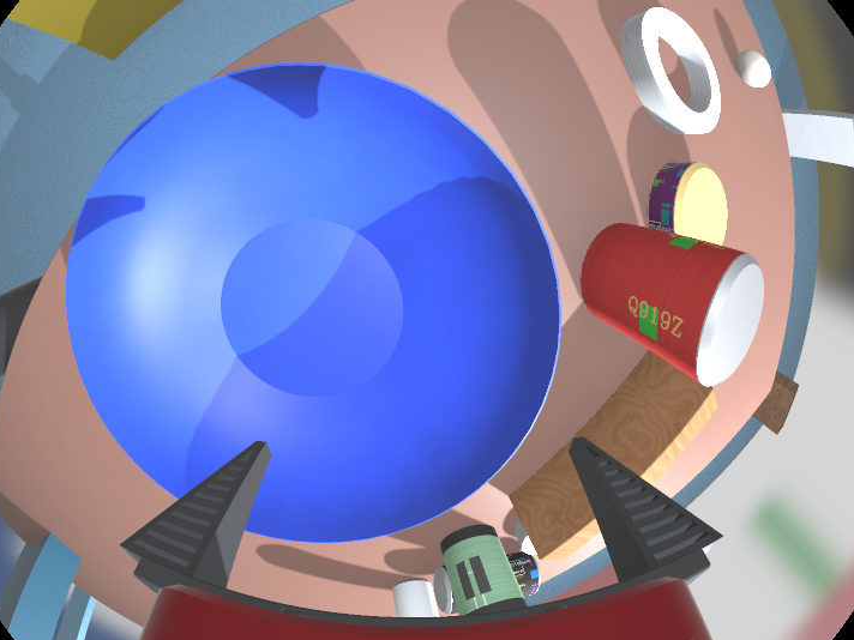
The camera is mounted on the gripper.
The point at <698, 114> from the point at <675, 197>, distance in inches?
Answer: 3.5 inches
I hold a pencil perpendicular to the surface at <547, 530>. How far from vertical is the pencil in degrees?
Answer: 90 degrees
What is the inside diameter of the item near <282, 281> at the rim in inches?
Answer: 8.7 inches
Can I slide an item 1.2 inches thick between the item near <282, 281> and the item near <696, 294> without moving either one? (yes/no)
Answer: yes
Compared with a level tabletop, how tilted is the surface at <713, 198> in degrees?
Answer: 0 degrees
